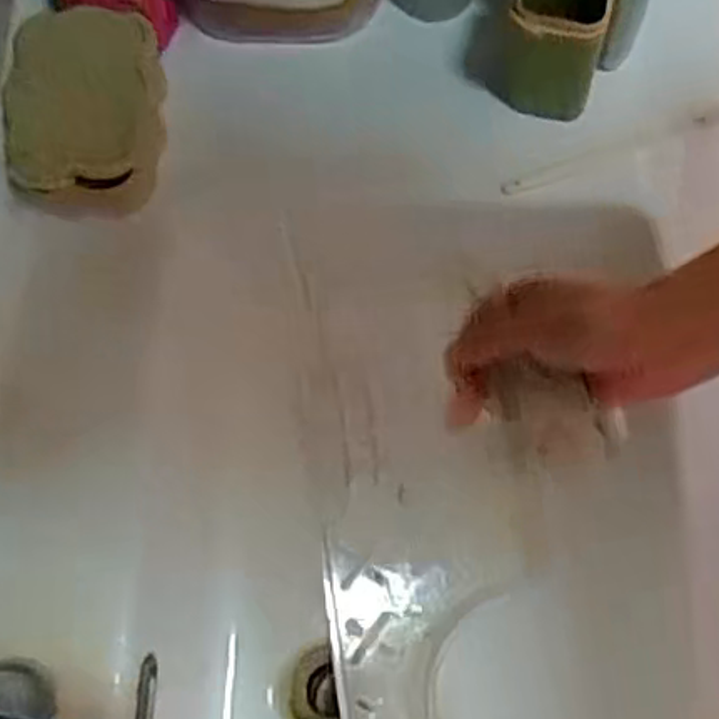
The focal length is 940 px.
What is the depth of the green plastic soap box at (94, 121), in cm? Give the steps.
Opposite edges: (83, 7), (83, 210)
True span ≈ 12.8 cm
Apparent span = 210 − 7 = 203 px
Distance from the camera = focal length × true span / apparent span = 940 × 12.8 / 203 = 59.3 cm
